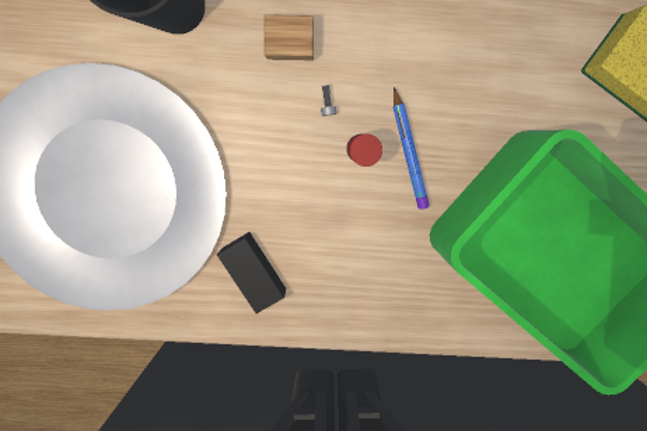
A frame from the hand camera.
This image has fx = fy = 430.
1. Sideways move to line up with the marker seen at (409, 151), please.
77 mm right
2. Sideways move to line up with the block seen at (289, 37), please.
39 mm left
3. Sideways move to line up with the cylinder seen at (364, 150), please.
29 mm right
